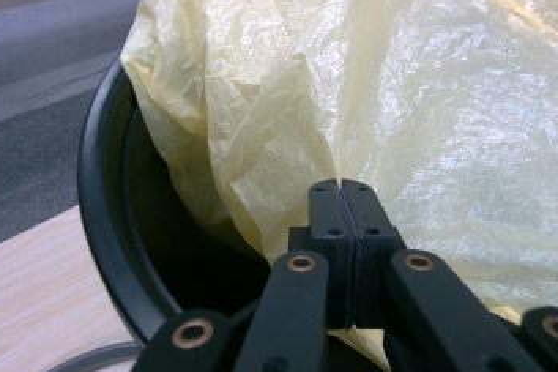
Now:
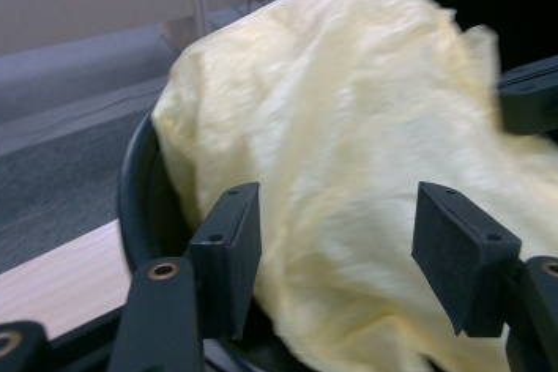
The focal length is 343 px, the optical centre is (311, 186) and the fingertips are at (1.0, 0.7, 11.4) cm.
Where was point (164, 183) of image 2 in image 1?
[147, 148]
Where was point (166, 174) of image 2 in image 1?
[148, 136]
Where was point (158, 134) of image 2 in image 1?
[133, 83]
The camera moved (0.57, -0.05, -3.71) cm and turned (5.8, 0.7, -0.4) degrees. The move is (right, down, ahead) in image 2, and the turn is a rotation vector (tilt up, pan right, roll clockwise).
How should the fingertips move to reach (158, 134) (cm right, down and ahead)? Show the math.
Same point in image 1: (133, 83)
Lens distortion: small
Without the rotation = (133, 83) rotated by (-5.8, -0.7, 0.4) degrees = (133, 118)
Disparity in x = 133 - 158 = -25 px
Pixels from centre = 133 - 311 = -178 px
Depth = (focal length · move right - pixels from centre · move ahead) / disparity = (343 · 0.57 - (-178) · (-3.71)) / (-25) = (195.51 - 660.38) / (-25) = -464.87 / (-25) = 18.6 cm
Right of the camera = (x - centre x) · depth / focal length = (158 - 311) · 18.6 / 343 = -8.3 cm
Down from the camera = (y - centre y) · depth / focal length = (134 - 186) · 18.6 / 343 = -2.8 cm
Offset = (right, down, depth) - fingertips = (-8.3, -2.8, 18.6) - (1.0, 0.7, 11.4) = (-9.3, -3.5, 7.2) cm
Between the fingers? no
